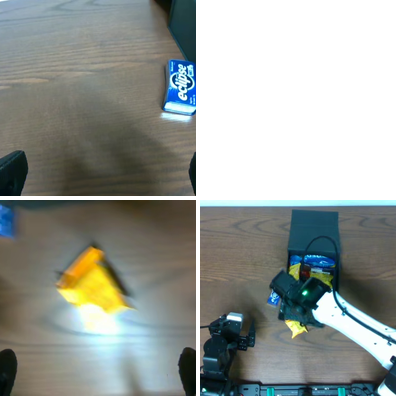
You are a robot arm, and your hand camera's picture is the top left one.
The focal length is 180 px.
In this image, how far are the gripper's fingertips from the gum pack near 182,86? around 6.5 inches
